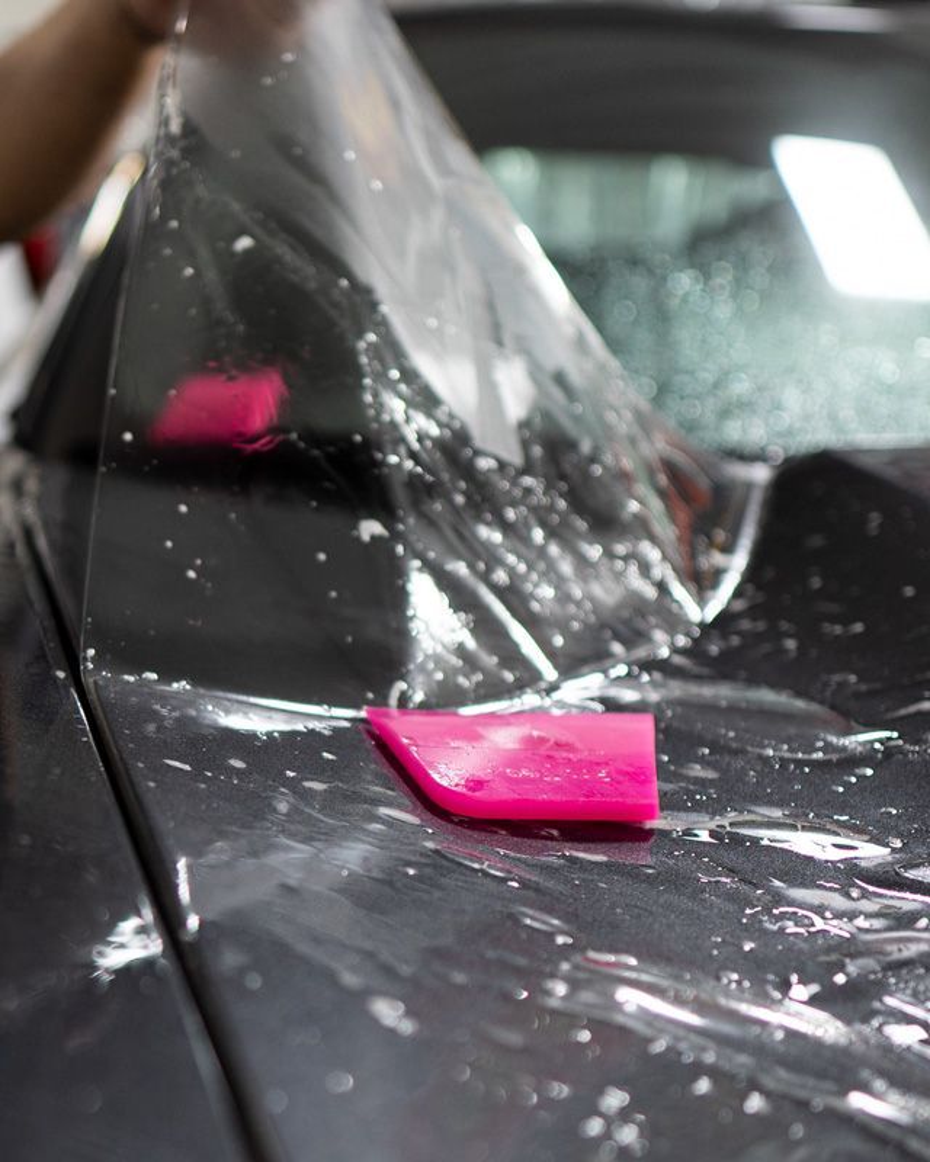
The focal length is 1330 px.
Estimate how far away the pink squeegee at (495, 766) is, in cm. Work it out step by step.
Edges: (371, 733), (656, 739)
Actual size ~ 13.9 cm
Apparent size = sqrt((656 - 371)**2 + (739 - 733)**2) = 285 px
Distance from the camera = focal length * actual size / apparent size = 1330 * 13.9 / 285 = 64.9 cm
